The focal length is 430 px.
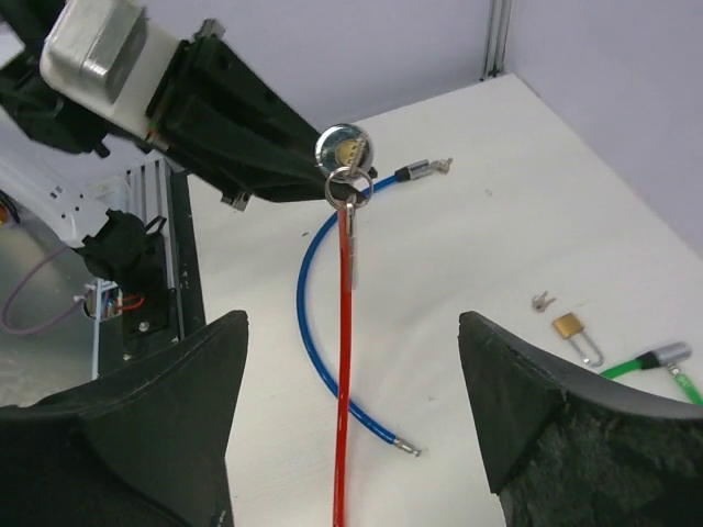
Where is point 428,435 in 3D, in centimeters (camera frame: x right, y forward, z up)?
(8.8, 51.5, -20.1)

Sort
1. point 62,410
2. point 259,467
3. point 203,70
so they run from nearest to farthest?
point 62,410 → point 203,70 → point 259,467

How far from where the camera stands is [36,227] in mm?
810

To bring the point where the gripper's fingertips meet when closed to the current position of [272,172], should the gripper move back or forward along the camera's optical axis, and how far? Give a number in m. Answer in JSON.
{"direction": "forward", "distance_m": 0.115}

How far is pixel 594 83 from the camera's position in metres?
0.68

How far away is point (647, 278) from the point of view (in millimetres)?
591

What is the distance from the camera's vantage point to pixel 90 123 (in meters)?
0.31

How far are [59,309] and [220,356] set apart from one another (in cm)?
72.9

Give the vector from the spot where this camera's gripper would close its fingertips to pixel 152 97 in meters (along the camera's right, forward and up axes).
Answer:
(-0.110, 0.082, 0.112)

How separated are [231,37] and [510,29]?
541mm

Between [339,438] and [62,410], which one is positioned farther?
[339,438]

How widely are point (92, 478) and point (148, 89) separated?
0.724ft

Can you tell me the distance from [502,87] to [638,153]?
32.3cm

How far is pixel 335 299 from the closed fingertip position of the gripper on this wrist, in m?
0.49

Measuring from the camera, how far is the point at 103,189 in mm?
849

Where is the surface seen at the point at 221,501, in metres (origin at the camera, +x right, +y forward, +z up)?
(-0.158, 0.503, -0.275)

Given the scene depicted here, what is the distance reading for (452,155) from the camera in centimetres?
77.6

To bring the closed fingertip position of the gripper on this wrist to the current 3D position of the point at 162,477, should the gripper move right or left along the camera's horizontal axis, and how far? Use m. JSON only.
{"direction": "left", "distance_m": 0.037}

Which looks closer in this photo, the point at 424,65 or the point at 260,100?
the point at 260,100

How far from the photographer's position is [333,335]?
60.6cm

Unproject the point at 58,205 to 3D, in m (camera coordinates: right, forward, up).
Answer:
(-0.367, 0.526, 0.077)

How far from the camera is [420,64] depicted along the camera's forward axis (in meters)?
0.89

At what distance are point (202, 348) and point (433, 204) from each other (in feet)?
2.12

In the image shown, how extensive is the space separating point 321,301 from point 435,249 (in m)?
0.19

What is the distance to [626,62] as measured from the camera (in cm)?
60.8

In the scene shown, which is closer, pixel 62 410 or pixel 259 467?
pixel 62 410

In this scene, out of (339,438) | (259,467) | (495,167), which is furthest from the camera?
(495,167)
